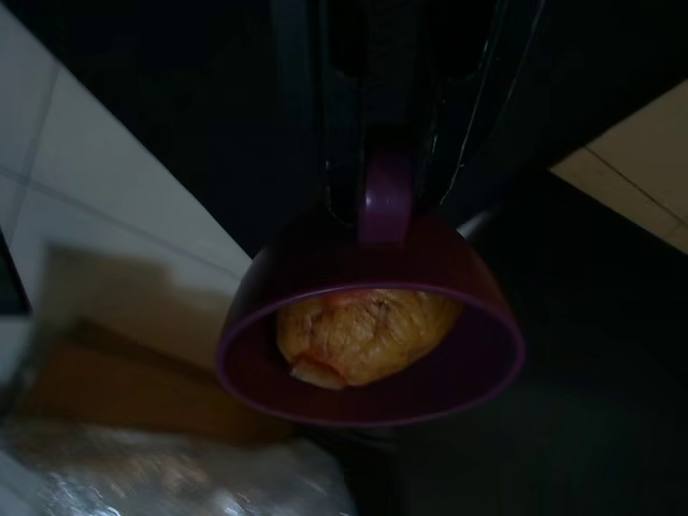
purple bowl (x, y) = x=371, y=263
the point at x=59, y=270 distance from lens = 87 cm.
